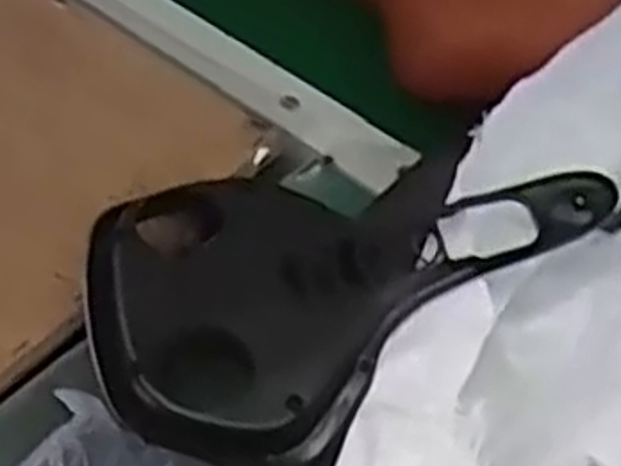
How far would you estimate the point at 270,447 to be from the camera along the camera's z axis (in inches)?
19.44

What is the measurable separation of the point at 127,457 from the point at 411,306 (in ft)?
0.50

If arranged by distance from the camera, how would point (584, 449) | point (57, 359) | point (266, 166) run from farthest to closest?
1. point (266, 166)
2. point (57, 359)
3. point (584, 449)

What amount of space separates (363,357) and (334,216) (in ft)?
0.28

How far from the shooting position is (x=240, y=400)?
0.49 m

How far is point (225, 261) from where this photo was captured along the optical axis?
1.771ft

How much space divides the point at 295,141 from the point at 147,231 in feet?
0.41

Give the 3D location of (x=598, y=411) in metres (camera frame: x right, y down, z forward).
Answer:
(0.121, 0.076, 0.474)

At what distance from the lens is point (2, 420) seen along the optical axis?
19.88 inches

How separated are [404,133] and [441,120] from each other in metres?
0.02

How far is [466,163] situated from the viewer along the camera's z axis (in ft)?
1.87

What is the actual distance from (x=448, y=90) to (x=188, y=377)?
25.6 centimetres

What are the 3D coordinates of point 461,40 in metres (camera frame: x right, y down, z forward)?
(0.087, -0.113, 0.662)

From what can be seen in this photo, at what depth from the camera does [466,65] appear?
0.65 metres

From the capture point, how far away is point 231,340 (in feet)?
1.67

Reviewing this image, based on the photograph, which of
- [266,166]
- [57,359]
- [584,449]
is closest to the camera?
[584,449]

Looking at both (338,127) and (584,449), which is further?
(338,127)

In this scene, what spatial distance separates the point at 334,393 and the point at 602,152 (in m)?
0.21

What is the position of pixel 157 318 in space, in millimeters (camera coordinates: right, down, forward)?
(-72, 41, 512)

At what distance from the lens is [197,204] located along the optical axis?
0.57m

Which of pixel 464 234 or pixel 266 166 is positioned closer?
pixel 464 234

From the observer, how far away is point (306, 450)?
0.50 meters
